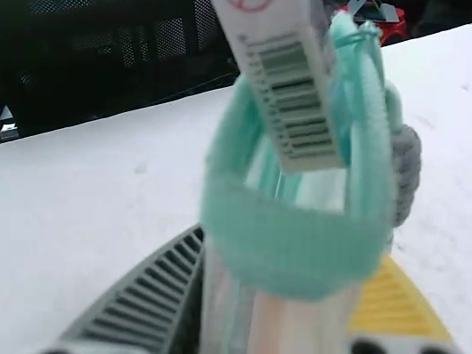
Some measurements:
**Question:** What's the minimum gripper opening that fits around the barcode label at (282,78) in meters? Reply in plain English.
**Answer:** It's about 0.012 m across.

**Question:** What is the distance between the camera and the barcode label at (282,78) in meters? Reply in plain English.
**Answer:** The depth is 0.079 m.

